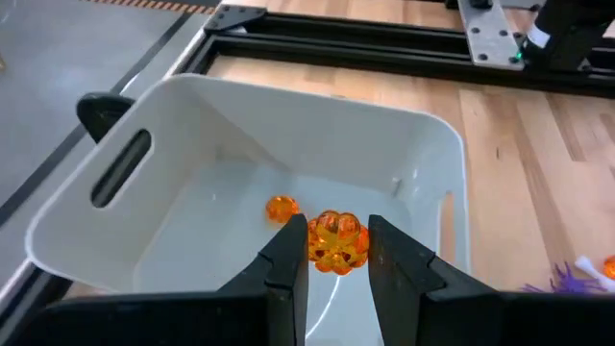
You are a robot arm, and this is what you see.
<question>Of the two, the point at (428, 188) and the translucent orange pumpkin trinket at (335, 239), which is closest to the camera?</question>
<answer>the translucent orange pumpkin trinket at (335, 239)</answer>
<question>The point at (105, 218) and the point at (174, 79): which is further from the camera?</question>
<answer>the point at (174, 79)</answer>
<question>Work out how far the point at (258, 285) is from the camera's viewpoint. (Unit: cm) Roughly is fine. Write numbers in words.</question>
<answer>six centimetres</answer>
